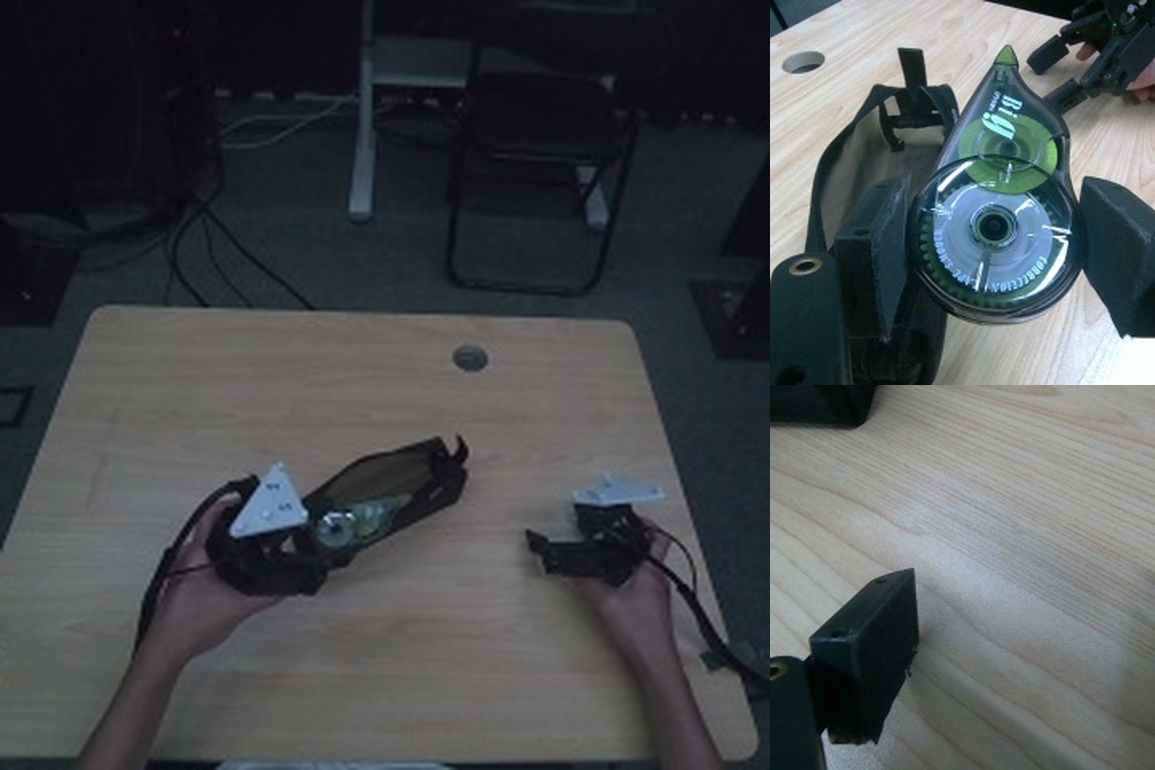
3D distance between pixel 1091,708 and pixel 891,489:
10cm
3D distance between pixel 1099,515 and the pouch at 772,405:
14cm
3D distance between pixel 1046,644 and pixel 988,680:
2cm
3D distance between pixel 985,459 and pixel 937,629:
7cm
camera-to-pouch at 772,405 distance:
15cm
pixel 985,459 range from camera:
14cm
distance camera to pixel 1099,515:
12cm
